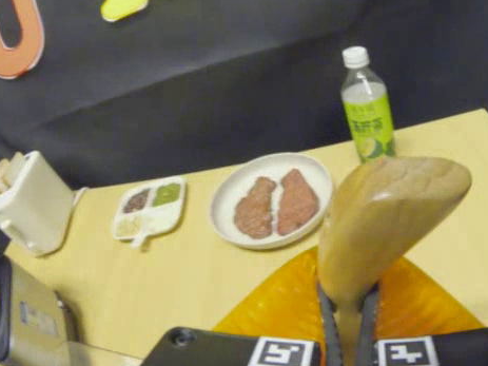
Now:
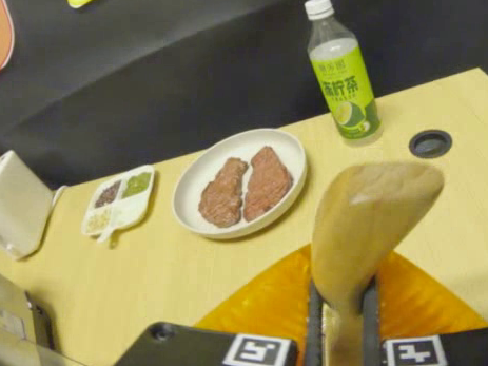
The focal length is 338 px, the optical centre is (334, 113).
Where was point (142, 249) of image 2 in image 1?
[176, 255]
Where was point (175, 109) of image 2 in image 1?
[201, 125]
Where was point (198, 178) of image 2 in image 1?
[231, 193]
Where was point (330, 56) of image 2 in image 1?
[361, 99]
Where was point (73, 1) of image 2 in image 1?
[107, 14]
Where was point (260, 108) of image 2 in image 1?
[285, 129]
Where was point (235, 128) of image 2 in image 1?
[263, 148]
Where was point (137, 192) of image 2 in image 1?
[168, 201]
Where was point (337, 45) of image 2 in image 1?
[368, 89]
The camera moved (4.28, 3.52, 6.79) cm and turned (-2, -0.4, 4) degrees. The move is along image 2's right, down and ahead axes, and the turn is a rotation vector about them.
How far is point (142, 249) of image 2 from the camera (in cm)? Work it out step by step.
Match in image 1: (176, 255)
Lens distortion: too large to triangulate
Depth ≈ 37.5 cm
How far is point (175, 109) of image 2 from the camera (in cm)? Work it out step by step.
Match in image 1: (201, 125)
Lens distortion: too large to triangulate
Depth ≈ 66.3 cm
